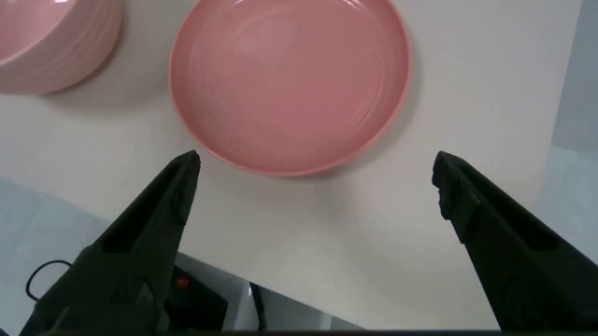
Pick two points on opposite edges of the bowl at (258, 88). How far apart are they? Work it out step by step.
Physical size ≈ 16.5 cm
Edge pixels: (170, 88), (406, 88)
Apparent size = 406 − 170 = 236 px
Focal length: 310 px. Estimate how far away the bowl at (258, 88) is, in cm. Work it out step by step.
Depth = focal length × physical size ÷ apparent size = 310 × 16.5 ÷ 236 = 21.7 cm
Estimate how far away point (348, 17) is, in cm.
22.8
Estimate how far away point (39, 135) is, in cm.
24.2
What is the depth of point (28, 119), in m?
0.247
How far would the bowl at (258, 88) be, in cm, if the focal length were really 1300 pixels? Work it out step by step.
Depth = focal length × physical size ÷ apparent size = 1300 × 16.5 ÷ 236 = 90.9 cm
